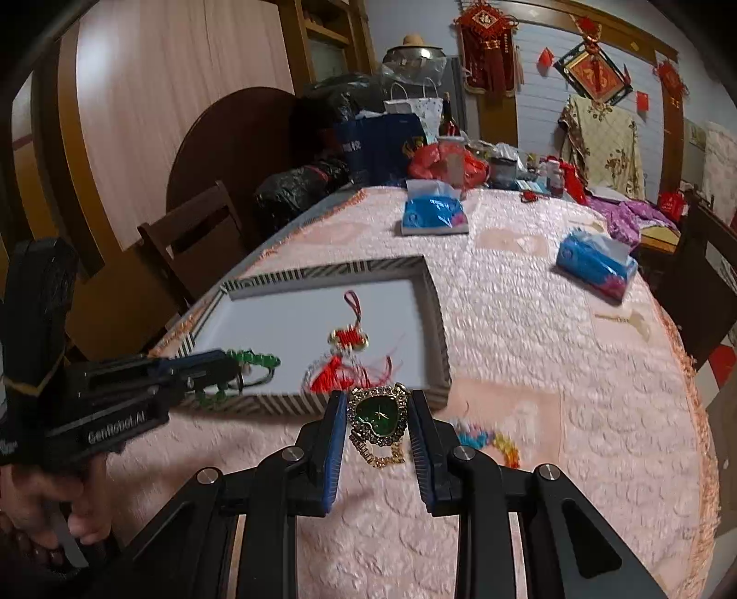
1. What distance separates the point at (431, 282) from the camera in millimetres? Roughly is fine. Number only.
336
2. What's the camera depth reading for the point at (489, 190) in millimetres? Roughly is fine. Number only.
693
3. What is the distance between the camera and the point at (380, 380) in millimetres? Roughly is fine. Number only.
283
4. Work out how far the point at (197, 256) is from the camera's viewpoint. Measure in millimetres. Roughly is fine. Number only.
768
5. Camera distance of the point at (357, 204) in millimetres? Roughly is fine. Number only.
725
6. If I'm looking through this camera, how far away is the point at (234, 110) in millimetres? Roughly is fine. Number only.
877
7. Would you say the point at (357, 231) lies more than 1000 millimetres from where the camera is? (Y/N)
N
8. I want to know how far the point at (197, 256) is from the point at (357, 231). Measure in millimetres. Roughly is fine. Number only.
559
